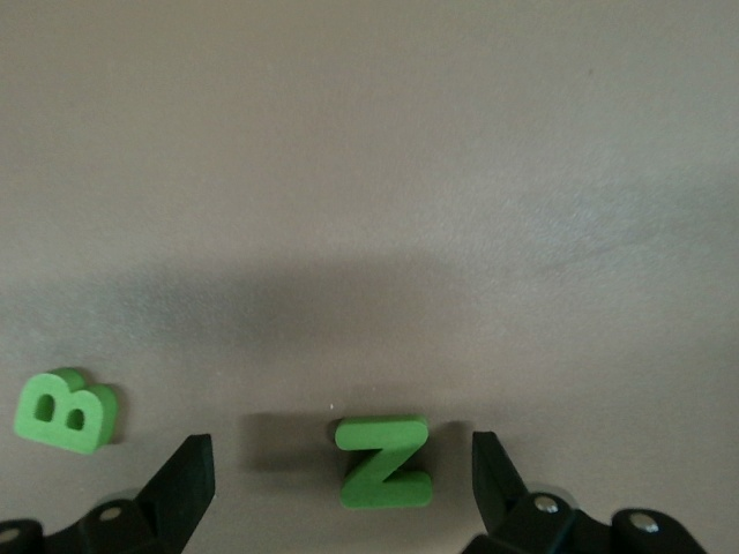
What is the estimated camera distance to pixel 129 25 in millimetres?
163

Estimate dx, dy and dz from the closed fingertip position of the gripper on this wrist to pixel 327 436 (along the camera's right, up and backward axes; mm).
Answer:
(-5, 3, 3)

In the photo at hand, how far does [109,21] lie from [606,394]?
0.738 feet

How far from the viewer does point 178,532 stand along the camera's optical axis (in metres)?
0.122

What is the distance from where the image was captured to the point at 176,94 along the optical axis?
162mm

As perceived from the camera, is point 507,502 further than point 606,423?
No

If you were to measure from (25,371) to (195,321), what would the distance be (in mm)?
68

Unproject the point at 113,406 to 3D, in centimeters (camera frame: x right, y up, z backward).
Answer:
(-9.5, -4.7, -16.2)

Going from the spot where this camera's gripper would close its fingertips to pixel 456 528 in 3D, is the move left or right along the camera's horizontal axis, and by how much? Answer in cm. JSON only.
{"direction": "right", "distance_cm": 4.1}

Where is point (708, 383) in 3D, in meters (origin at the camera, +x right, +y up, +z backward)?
(0.116, -0.036, -0.153)

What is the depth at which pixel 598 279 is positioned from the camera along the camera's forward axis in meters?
0.155

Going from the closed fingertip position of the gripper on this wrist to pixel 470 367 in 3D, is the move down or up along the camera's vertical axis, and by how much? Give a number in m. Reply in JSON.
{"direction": "up", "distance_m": 0.028}

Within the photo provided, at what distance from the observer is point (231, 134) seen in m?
0.161

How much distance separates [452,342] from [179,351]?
0.324ft

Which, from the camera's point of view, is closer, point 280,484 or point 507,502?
point 507,502

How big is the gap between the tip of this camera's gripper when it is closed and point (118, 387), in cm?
8.5

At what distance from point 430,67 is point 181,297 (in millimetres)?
122

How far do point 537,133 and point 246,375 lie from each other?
135 mm

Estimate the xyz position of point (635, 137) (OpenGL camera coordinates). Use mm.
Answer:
(92, 49, -154)

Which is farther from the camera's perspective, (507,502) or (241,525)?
(241,525)

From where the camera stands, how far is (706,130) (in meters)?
0.153

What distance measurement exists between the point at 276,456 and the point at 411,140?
0.405 feet

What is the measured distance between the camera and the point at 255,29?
0.528 feet

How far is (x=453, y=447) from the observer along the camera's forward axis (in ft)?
0.519

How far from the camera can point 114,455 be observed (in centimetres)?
16.4
